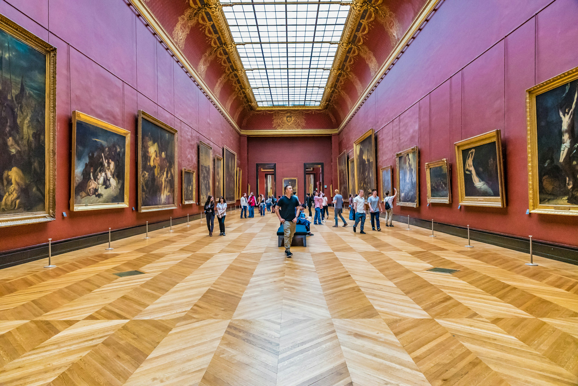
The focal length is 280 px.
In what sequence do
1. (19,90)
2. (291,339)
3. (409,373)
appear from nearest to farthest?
(409,373), (291,339), (19,90)

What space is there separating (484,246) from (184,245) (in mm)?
8743

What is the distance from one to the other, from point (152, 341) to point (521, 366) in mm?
3435

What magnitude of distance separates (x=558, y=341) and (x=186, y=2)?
1635 centimetres

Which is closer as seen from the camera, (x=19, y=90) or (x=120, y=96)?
(x=19, y=90)

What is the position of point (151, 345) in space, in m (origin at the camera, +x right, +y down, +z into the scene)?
(-1.37, 1.53, 2.79)

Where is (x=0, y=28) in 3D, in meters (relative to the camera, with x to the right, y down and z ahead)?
(-5.81, -3.31, 5.59)

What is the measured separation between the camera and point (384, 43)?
15312 millimetres

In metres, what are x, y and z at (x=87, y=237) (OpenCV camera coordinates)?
(-5.81, 1.28, 8.01)

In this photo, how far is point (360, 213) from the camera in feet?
36.2

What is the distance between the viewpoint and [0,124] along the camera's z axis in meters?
5.61

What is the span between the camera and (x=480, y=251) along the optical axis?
7.18m

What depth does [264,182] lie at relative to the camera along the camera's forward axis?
42375 mm

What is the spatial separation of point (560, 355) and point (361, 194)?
8602 mm

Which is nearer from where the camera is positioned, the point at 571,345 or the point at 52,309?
the point at 571,345

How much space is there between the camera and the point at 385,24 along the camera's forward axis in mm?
14266

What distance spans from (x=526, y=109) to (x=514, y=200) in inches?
89.6

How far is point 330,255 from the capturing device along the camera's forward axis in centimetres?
703

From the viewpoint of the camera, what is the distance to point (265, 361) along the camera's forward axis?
2.51 metres

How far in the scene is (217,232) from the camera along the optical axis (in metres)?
11.5

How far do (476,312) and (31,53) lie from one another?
32.1ft

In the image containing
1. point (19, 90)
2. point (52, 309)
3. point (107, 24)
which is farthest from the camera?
point (107, 24)

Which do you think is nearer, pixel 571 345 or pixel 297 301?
pixel 571 345
